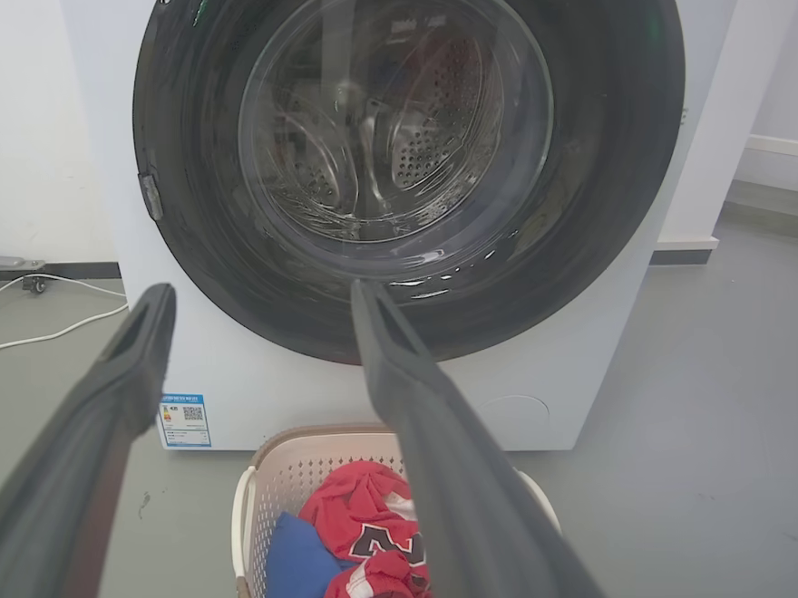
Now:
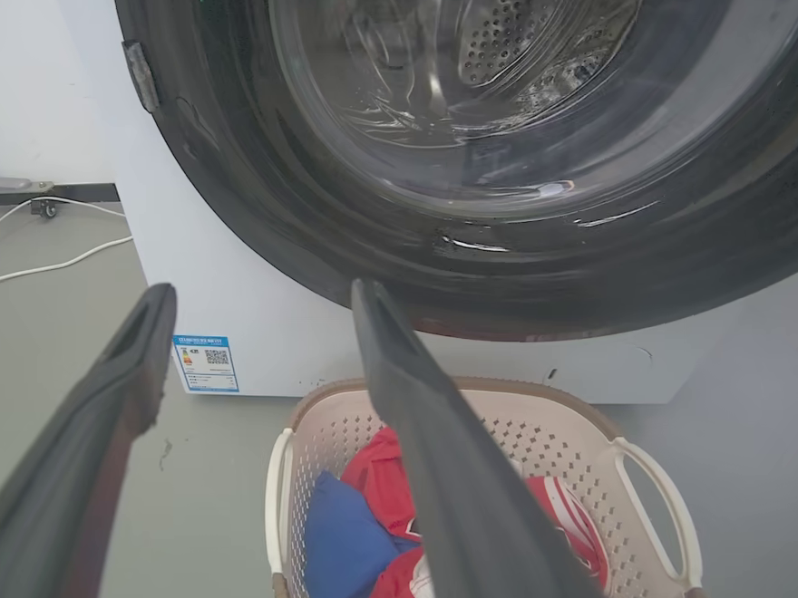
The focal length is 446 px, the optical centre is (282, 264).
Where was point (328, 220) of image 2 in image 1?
[282, 298]
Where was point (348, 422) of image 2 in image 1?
[303, 466]
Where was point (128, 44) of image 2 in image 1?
[142, 176]
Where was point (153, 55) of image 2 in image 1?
[160, 181]
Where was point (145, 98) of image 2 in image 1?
[153, 210]
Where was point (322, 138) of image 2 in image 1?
[278, 238]
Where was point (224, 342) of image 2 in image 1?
[200, 399]
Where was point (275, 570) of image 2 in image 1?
[238, 574]
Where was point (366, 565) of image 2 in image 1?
[316, 584]
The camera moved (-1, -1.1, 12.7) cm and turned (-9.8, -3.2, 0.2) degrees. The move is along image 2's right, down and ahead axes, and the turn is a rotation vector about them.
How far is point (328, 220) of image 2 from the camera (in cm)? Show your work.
Match in image 1: (282, 298)
Lens distortion: small
Without the rotation = (282, 298) rotated by (9.8, 3.2, -0.2) degrees = (307, 221)
Shift in x = 307 - 328 = -21 px
Pixels from centre = 307 - 282 = 25 px
Depth = (focal length * move right - pixels from centre * move ahead) / shift = (446 * (-1) - 25 * 12.7) / (-21) = (-446 - 317.5) / (-21) = -763.5 / (-21) = 36.4 cm
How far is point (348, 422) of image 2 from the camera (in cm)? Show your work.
Match in image 1: (303, 466)
Lens distortion: small
Without the rotation = (303, 466) rotated by (9.8, 3.2, -0.2) degrees = (327, 380)
Shift in y = 380 - 422 = -42 px
Pixels from centre = 380 - 264 = 116 px
Depth = (focal length * move down - pixels from centre * move ahead) / shift = (446 * (-1.1) - 116 * 12.7) / (-42) = (-490.6 - 1473.2) / (-42) = -1963.8 / (-42) = 46.8 cm
